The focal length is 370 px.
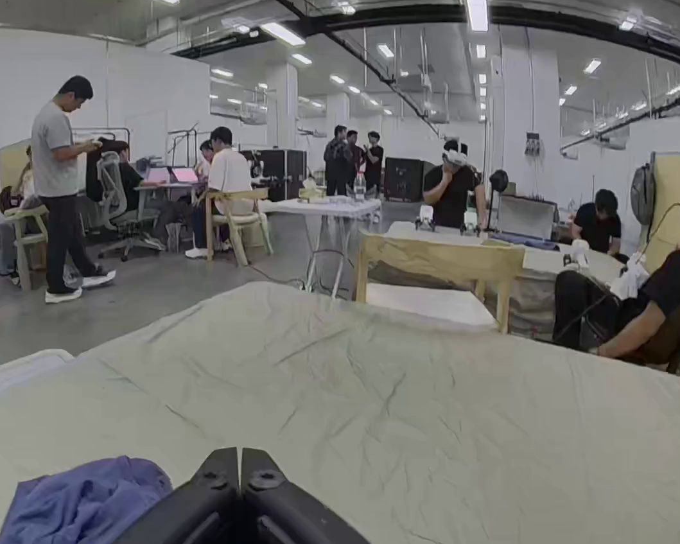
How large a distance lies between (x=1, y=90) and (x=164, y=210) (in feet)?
8.95

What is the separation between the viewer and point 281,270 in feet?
10.29

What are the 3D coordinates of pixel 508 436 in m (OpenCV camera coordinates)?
(0.307, 0.270, 0.559)

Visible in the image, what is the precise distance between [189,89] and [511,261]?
6460 mm

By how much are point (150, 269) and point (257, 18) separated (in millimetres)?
6249

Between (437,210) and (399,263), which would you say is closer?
(399,263)

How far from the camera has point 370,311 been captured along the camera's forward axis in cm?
105.8

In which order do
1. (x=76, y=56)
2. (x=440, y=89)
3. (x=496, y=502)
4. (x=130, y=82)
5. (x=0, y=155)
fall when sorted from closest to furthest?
(x=496, y=502)
(x=0, y=155)
(x=76, y=56)
(x=130, y=82)
(x=440, y=89)

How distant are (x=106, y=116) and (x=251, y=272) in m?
3.53

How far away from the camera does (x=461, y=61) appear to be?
6796 mm

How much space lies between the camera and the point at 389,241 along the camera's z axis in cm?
101.5

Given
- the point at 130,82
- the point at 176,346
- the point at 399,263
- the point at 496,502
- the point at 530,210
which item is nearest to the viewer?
the point at 496,502

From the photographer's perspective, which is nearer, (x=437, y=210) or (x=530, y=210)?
(x=437, y=210)

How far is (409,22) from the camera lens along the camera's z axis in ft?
17.56

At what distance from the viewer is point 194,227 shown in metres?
3.37

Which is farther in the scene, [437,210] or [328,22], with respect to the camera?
[328,22]

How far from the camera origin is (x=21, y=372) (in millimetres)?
740

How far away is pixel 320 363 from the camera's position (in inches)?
29.54

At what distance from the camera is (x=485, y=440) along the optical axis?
547mm

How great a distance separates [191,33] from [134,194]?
234.26 inches

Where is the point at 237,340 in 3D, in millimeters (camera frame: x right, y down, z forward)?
(-236, 158, 811)

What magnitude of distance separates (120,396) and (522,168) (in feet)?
21.28

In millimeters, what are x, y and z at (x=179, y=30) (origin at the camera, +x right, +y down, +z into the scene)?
(-3231, -5575, 6531)
